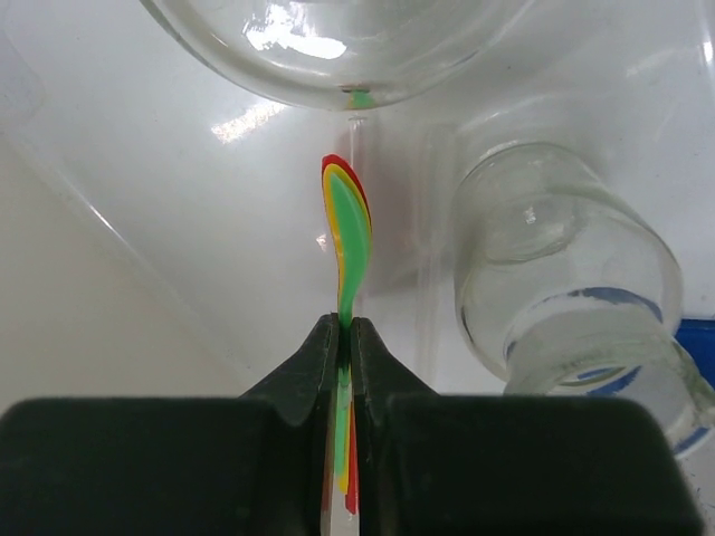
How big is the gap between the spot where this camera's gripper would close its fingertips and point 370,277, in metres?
0.022

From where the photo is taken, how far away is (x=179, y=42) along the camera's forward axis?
0.405 feet

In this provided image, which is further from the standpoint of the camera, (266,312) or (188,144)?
(266,312)

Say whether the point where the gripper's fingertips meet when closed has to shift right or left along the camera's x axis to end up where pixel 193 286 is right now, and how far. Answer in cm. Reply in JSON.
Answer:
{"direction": "left", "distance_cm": 6.0}

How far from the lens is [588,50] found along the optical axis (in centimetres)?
11.2

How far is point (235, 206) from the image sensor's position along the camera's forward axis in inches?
5.94

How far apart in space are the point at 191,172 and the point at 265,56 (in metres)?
0.046

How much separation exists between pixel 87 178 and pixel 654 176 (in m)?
0.183

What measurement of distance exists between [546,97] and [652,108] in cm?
2.9

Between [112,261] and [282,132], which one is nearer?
[282,132]

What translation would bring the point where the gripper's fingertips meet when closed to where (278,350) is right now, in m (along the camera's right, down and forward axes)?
(-0.029, 0.015, 0.038)

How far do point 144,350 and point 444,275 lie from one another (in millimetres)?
138

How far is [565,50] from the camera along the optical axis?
113 millimetres

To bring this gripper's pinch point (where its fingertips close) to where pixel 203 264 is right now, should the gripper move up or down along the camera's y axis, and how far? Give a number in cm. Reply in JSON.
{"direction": "up", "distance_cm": 2.1}

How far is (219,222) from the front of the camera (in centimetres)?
15.5

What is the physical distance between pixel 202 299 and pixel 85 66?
8.9cm

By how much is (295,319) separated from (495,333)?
99 mm

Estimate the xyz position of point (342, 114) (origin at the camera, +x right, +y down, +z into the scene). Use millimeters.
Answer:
(-3, -47, 129)

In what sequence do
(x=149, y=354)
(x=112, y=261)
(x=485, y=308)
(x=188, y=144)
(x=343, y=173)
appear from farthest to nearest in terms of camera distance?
(x=149, y=354), (x=112, y=261), (x=188, y=144), (x=343, y=173), (x=485, y=308)

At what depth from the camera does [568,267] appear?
8.5cm

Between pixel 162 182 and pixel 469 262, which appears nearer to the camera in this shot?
pixel 469 262

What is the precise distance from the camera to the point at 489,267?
98 millimetres

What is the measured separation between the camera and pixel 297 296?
170 mm

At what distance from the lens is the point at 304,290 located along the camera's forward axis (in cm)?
16.8

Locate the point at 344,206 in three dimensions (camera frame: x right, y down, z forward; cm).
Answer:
(-0.2, -1.9, 12.3)

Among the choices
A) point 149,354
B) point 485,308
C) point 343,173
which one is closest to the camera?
point 485,308

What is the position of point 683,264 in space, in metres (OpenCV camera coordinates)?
(0.109, -0.003, 0.143)
